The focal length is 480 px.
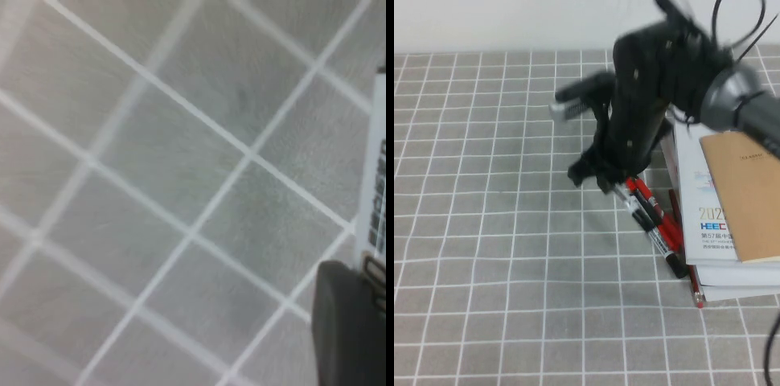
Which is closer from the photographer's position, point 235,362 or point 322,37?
point 322,37

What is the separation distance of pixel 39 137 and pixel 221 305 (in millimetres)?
103

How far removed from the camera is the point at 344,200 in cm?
19.7

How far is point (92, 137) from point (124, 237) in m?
0.044

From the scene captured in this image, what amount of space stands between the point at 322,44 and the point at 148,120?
2.89 inches

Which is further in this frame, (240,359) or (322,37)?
(240,359)

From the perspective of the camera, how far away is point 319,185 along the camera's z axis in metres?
0.197

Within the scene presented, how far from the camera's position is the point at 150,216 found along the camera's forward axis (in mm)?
203

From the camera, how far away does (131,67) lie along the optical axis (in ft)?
0.632

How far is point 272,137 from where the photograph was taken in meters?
0.195

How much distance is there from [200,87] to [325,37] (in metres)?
0.051

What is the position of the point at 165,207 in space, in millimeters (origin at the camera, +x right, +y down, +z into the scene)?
(-12, 6, 202)

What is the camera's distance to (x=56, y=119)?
0.198 meters

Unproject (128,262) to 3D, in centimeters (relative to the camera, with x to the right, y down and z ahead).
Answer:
(-2.8, 3.0, 20.6)

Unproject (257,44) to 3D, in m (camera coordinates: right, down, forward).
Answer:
(0.025, -0.057, 0.189)

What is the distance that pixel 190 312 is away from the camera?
0.684 ft

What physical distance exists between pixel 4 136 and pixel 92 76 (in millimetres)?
44

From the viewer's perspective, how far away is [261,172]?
0.648 feet

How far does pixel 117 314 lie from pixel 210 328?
41mm

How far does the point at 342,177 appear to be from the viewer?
0.196m
